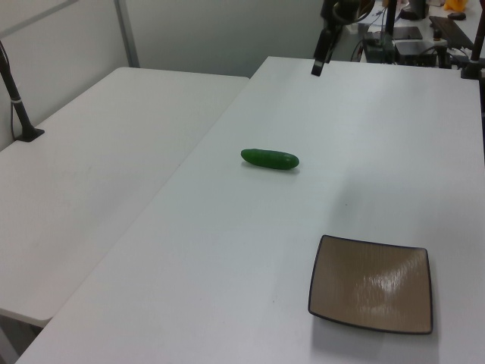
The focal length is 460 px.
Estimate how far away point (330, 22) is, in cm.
98.3
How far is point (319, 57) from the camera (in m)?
0.993
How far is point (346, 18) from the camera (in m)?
0.975
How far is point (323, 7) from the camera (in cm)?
98.6
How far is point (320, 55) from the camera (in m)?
0.993
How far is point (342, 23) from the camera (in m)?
0.981
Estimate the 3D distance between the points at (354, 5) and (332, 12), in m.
0.046
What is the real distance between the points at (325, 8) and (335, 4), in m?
0.026
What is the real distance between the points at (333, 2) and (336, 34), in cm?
7.2
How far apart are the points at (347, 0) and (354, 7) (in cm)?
2.1
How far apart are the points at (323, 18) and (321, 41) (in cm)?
5.5
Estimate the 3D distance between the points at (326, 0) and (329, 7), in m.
0.018
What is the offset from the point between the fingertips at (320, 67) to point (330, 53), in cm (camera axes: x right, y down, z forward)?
2.8, -3.7, 1.8
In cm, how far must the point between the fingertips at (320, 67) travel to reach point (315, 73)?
5.5
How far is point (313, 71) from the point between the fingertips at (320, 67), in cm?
5.6
